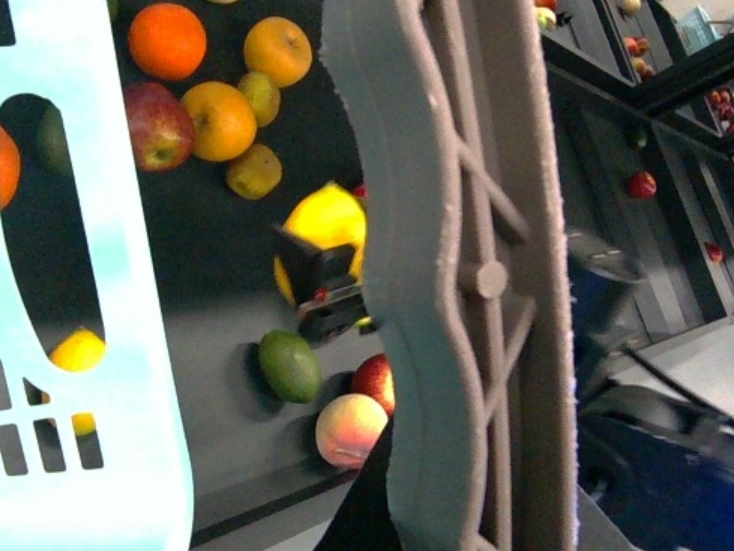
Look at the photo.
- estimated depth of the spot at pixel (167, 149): 56 cm
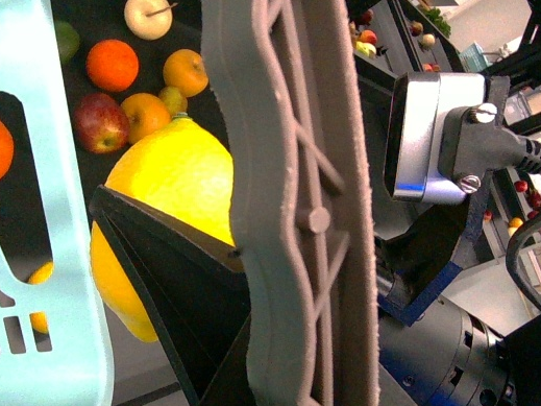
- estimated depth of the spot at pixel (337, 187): 6 cm
